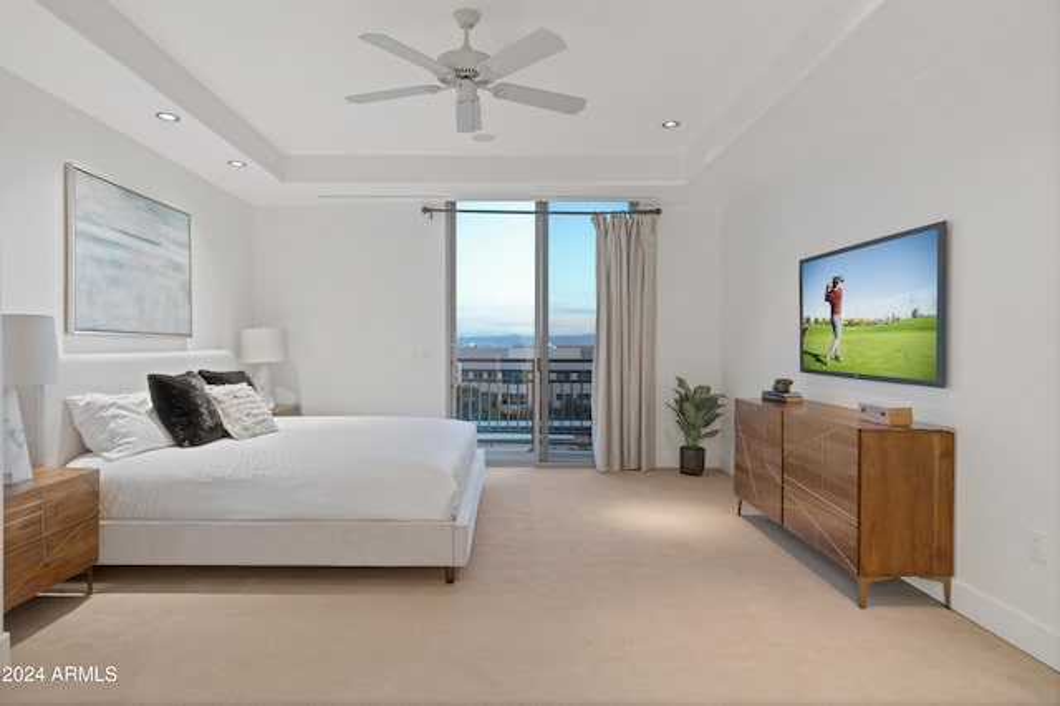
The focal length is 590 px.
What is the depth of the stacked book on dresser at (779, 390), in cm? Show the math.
Edges: (761, 395), (802, 395)
Real size: about 26.6 cm
Size in the image = 802 - 761 = 41 px
Depth = focal length * real size / size in the image = 590 * 26.6 / 41 = 382.8 cm
